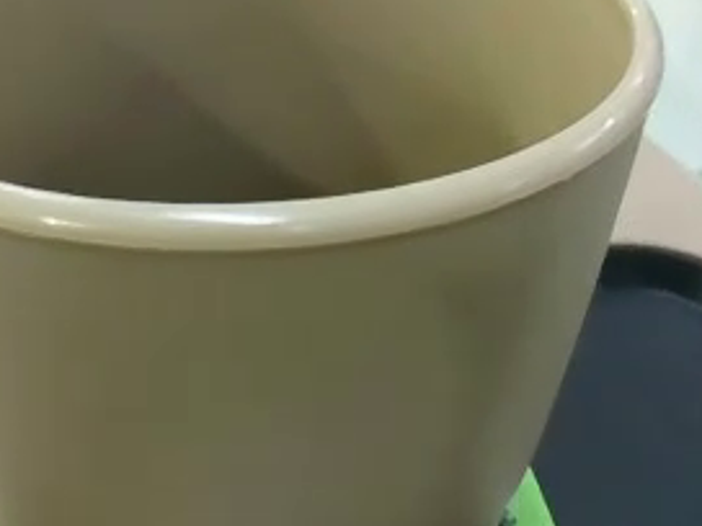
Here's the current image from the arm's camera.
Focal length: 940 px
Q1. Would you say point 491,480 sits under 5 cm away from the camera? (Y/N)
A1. N

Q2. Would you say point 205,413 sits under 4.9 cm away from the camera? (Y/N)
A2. N

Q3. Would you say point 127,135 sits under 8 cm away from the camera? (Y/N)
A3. N

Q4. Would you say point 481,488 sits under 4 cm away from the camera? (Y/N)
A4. N

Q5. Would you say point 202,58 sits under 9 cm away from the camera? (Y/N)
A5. N

